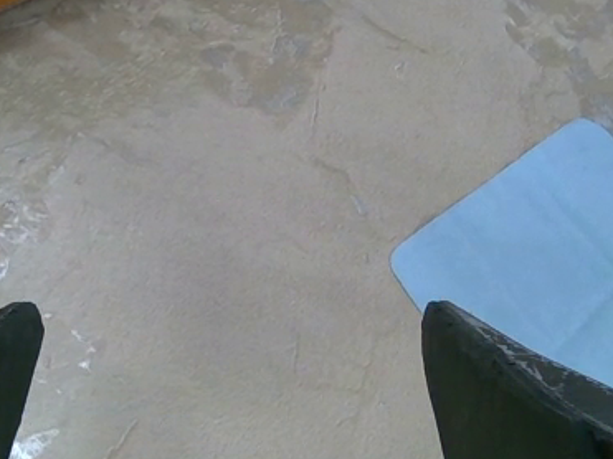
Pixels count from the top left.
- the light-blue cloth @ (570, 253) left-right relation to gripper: right
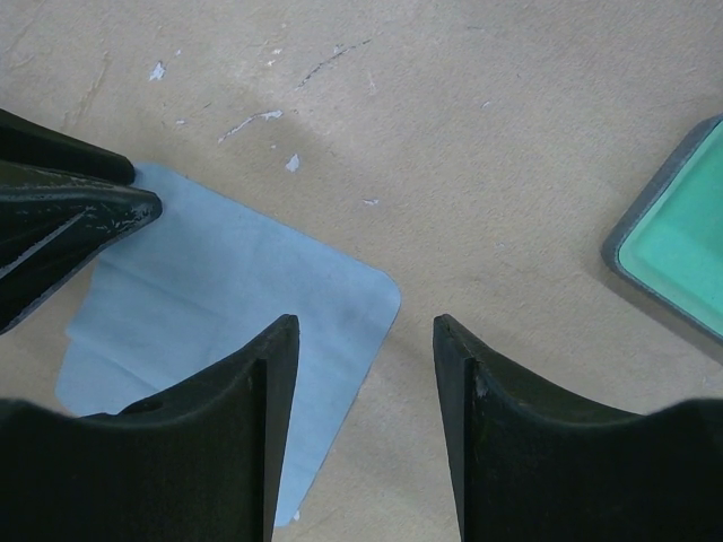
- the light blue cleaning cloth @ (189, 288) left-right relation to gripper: left
